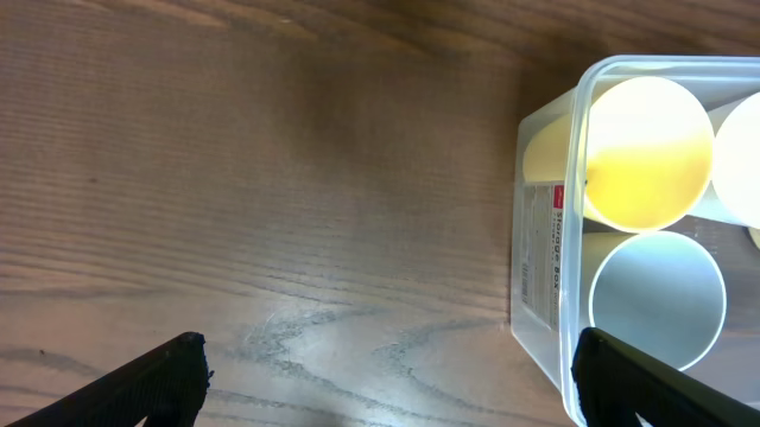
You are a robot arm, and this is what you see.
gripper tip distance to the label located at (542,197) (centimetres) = 17
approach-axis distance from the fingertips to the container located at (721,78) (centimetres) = 13
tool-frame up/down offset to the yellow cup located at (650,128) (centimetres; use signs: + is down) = -2
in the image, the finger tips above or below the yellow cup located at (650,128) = below
